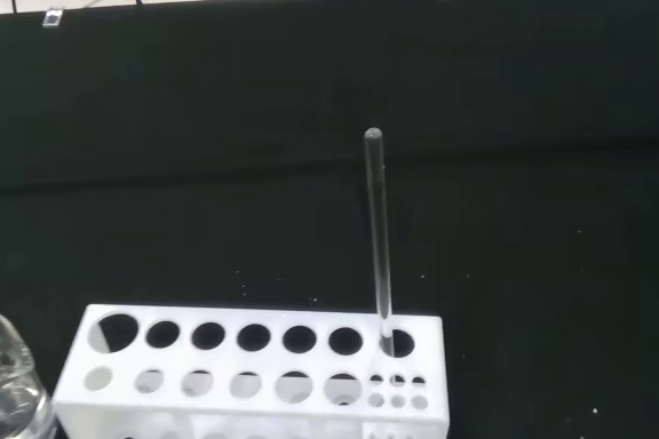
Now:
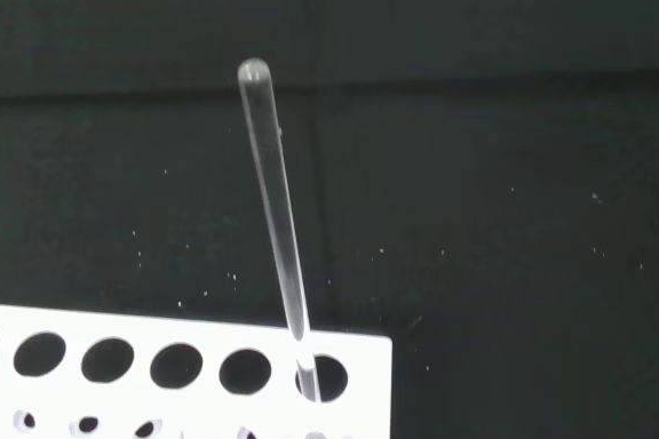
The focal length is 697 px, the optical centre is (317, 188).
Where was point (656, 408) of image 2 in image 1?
[633, 376]
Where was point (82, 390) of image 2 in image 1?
[240, 356]
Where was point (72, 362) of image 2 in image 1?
[230, 340]
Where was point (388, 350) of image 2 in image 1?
[440, 324]
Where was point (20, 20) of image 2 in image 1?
[127, 118]
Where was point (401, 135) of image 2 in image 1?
[428, 191]
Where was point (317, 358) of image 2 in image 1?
[394, 331]
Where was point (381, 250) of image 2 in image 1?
[420, 273]
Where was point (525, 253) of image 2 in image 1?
[529, 272]
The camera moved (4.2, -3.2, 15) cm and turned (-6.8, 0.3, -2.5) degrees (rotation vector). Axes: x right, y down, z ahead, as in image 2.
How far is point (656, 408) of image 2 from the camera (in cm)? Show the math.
Match in image 1: (633, 376)
Lens distortion: small
Corrected for the turn = (633, 376) rotated by (6.8, -0.3, 2.5) degrees = (614, 302)
Parallax in y = 302 - 408 = -106 px
Pixels from centre = 302 - 188 = 114 px
Depth = (focal length × move down - pixels from centre × move ahead) / parallax = (697 × (-3.2) - 114 × 15) / (-106) = (-2230.4 - 1710) / (-106) = -3940.4 / (-106) = 37.2 cm
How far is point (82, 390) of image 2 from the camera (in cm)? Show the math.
Match in image 1: (240, 356)
Lens distortion: small
Corrected for the turn = (240, 356) rotated by (6.8, -0.3, 2.5) degrees = (233, 267)
Parallax in x = 233 - 82 = 151 px
Pixels from centre = 233 - 317 = -84 px
Depth = (focal length × move right - pixels from centre × move ahead) / parallax = (697 × 4.2 - (-84) × 15) / 151 = (2927.4 - (-1260)) / 151 = 4187.4 / 151 = 27.7 cm
